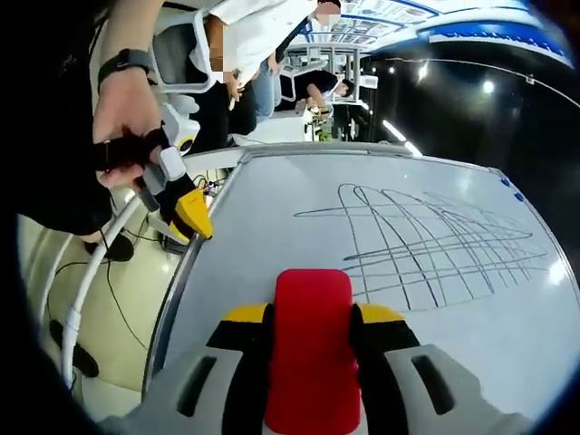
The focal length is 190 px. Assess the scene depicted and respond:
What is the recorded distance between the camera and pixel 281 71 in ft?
5.25

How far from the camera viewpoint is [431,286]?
0.13 m

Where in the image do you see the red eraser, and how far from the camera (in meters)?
(313, 344), 0.090 meters

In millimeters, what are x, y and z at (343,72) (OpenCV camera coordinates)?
(904, -3665, 3690)

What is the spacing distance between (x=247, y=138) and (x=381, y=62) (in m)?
4.19

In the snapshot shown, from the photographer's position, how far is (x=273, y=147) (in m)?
0.32

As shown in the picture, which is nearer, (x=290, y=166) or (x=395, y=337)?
(x=395, y=337)

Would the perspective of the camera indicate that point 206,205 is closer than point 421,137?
Yes

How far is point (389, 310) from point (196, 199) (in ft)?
0.60

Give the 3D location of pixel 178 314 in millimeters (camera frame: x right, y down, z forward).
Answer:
(-106, 78, 117)

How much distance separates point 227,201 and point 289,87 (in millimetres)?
2068

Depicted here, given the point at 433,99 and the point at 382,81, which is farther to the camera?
the point at 382,81

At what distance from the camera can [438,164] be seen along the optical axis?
288mm

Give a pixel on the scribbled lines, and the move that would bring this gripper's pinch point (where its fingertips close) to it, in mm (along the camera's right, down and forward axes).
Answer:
[426,240], offset (107, -35, 35)

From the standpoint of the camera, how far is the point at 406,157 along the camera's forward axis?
30.3 centimetres

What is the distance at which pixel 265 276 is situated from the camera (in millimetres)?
147

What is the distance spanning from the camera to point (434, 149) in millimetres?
2465

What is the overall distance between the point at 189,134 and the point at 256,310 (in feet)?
0.75

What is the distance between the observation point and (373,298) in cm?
12.8

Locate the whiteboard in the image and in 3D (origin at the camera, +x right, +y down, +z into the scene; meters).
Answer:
[272, 236], at (-0.032, 0.015, 0.179)
